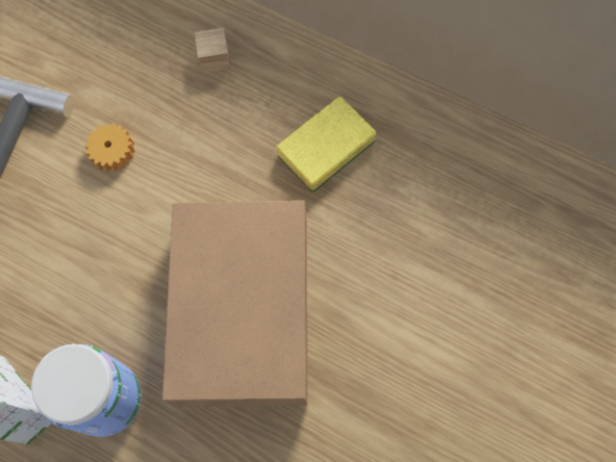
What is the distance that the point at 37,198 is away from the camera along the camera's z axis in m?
0.918

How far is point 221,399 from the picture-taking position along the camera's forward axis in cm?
78.0

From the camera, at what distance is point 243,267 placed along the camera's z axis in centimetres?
82.1

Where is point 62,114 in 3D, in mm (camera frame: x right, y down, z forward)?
(-286, -136, 934)

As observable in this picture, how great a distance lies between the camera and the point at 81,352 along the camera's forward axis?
73.9 centimetres

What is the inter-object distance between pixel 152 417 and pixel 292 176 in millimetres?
304

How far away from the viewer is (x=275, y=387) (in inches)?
30.75

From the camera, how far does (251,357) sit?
2.596ft

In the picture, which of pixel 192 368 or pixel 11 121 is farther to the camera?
pixel 11 121

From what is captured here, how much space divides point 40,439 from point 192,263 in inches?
9.51

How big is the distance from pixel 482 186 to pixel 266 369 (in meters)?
0.324

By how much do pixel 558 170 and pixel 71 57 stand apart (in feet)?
1.943

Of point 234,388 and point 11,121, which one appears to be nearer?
point 234,388

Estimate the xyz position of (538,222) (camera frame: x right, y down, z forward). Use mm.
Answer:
(255, -9, 888)

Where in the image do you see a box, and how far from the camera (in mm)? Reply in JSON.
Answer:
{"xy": [237, 305], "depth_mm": 809}

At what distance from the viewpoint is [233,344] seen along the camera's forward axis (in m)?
0.796

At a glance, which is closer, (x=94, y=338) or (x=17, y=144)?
(x=94, y=338)

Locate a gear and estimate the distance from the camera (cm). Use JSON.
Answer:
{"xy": [110, 147], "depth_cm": 91.4}

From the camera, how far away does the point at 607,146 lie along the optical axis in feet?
3.602
